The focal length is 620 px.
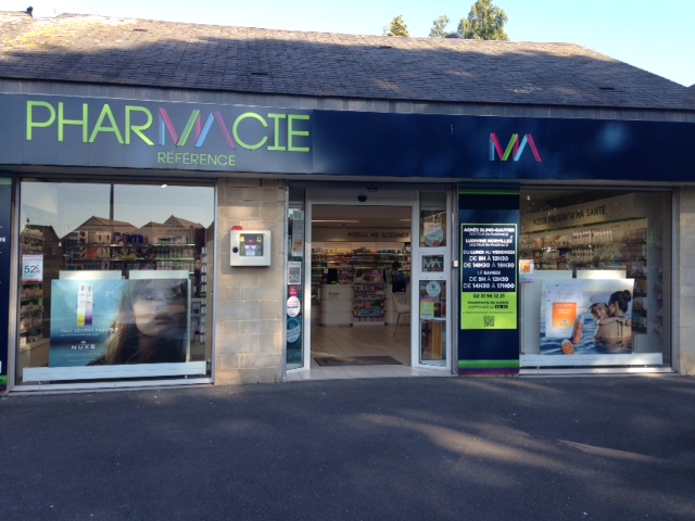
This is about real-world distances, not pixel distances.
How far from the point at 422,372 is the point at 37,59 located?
677 cm

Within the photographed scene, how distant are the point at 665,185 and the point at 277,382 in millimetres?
6006

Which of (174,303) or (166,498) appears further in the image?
(174,303)

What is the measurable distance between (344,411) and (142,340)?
2.97 m

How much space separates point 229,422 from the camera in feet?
20.2

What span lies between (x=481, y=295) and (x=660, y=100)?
389 centimetres

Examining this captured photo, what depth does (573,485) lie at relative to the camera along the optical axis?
14.9ft

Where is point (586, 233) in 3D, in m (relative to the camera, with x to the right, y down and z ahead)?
(3.57, -0.40, 9.20)

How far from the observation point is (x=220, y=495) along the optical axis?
14.2ft

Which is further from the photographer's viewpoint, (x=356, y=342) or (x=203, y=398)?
(x=356, y=342)

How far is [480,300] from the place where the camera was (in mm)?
8422

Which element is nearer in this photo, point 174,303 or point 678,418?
point 678,418

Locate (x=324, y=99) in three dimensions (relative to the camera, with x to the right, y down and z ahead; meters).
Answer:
(-0.29, -2.03, 7.77)

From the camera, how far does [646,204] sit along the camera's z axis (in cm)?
898

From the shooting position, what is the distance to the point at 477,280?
8.43 metres

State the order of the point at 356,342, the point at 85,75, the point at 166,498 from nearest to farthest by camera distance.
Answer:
the point at 166,498 < the point at 85,75 < the point at 356,342

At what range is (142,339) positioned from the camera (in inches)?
311

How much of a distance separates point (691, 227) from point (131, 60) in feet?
27.2

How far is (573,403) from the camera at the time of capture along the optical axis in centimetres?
704

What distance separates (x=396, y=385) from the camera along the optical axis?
7867 millimetres

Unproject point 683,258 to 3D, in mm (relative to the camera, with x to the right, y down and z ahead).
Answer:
(4738, -23, 8688)

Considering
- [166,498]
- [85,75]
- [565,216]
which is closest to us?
[166,498]

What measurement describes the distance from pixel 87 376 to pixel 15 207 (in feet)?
7.31
